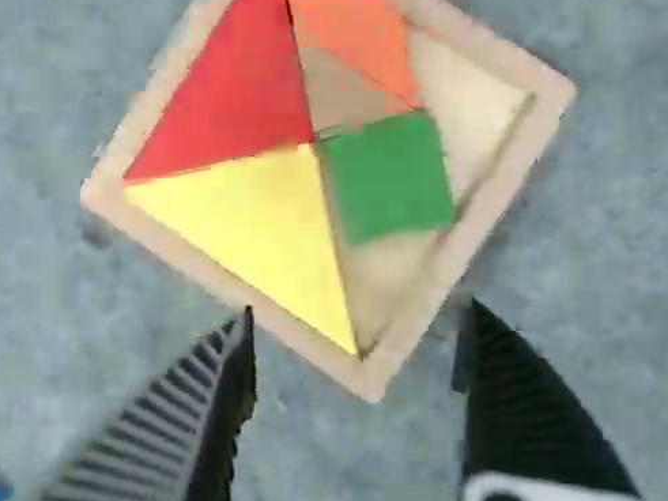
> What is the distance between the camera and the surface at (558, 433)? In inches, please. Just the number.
3.5
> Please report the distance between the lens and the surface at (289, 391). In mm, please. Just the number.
207
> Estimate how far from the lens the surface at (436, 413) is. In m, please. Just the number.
0.202
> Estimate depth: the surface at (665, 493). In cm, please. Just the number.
19.7
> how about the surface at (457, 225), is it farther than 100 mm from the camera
yep
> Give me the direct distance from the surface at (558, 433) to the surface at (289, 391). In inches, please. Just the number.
5.1
